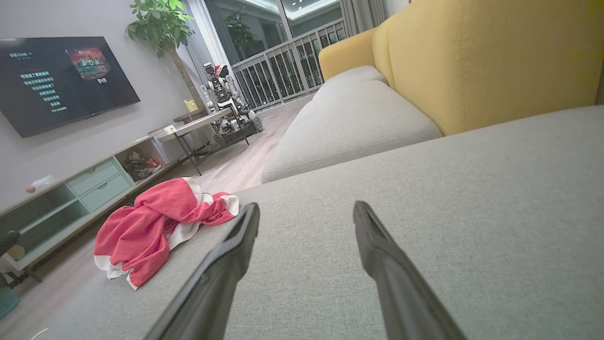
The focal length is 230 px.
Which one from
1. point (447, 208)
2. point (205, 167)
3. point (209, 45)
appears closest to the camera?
point (447, 208)

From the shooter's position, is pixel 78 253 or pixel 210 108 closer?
pixel 78 253

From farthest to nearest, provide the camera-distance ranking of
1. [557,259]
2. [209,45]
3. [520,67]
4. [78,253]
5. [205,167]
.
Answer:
[209,45], [205,167], [78,253], [520,67], [557,259]

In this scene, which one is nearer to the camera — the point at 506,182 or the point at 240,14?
the point at 506,182

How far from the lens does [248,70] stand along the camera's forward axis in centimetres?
380.7

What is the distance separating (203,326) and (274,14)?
410.4 cm

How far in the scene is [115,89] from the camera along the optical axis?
239.1 cm

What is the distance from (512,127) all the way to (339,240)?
0.358 metres

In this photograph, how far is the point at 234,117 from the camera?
293.2 centimetres

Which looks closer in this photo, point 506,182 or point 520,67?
point 506,182

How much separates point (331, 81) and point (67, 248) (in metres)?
2.613

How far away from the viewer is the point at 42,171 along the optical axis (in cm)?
175.9

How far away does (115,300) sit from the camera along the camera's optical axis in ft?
1.172

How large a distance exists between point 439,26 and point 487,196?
44.4 cm

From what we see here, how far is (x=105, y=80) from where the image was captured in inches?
90.55

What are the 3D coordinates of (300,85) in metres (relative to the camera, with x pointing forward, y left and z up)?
(3.738, 0.027, 1.321)

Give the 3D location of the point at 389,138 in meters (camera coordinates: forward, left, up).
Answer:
(0.645, -0.237, 0.085)

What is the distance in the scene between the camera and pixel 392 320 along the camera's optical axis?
63 millimetres

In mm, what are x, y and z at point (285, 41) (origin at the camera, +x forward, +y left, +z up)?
(3519, 245, 1915)

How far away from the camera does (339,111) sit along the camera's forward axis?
946 millimetres

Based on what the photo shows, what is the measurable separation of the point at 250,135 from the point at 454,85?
267.4 cm

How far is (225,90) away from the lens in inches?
112.05

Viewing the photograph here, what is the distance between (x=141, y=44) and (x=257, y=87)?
5.402 feet
